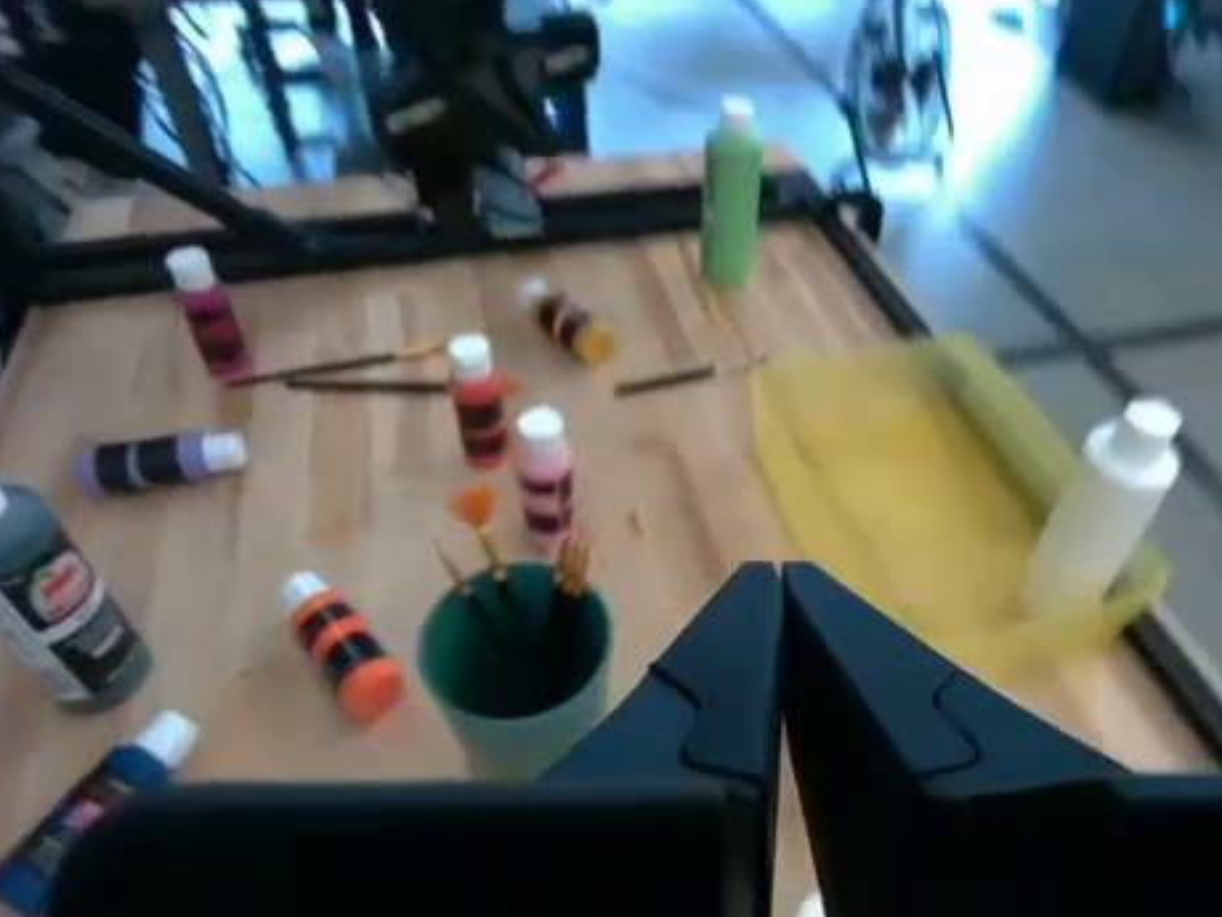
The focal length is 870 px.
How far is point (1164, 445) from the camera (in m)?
0.45
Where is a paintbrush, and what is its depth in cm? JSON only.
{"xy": [421, 349], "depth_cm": 71.8}
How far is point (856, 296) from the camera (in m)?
0.81
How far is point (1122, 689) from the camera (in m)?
0.52
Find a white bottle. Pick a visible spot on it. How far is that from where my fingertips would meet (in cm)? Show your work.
Where the fingertips would meet: pixel (798, 605), depth ≈ 10.9 cm
White bottle: pixel (1111, 495), depth ≈ 46.7 cm
Forward = object depth - fingertip depth = 46.7 - 10.9 = 35.8 cm
Right of the fingertips ≈ 20.5 cm
Down from the fingertips ≈ 0.2 cm
Straight-line distance = √(forward² + right² + down²) = √(35.8² + 20.5² + 0.2²) = 41.3 cm
